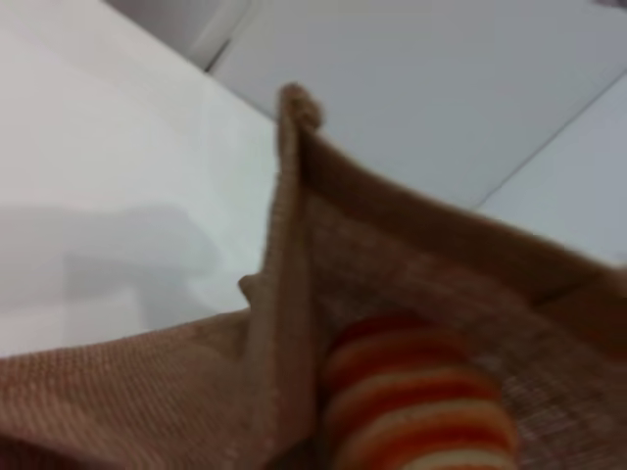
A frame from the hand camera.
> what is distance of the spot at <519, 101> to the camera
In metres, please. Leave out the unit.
0.803
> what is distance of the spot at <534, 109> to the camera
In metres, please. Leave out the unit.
0.815
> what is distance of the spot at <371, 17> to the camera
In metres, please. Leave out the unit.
0.691
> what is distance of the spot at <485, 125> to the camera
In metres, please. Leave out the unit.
0.817
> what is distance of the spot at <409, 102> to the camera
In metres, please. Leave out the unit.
0.771
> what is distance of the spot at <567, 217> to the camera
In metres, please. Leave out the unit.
0.795
